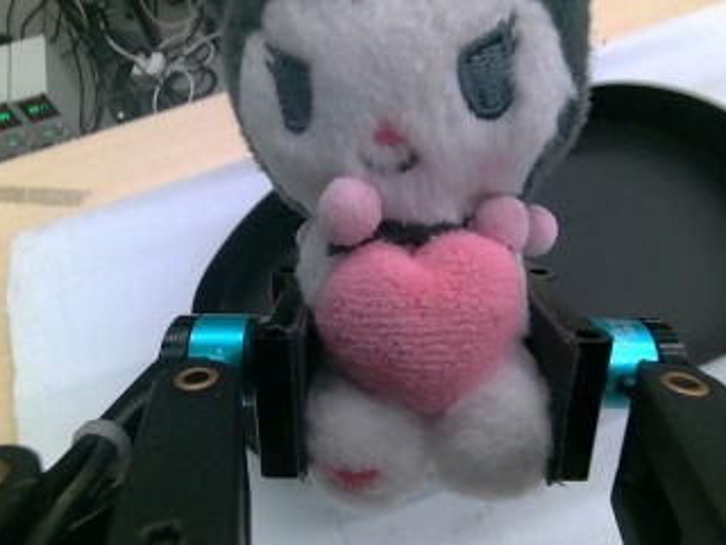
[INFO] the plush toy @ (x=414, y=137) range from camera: 0.063 m
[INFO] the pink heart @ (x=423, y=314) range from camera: 0.067 m
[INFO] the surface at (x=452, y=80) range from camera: 0.059 m
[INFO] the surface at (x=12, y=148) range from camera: 1.215 m
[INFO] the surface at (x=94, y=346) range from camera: 0.248 m
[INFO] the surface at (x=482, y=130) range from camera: 0.063 m
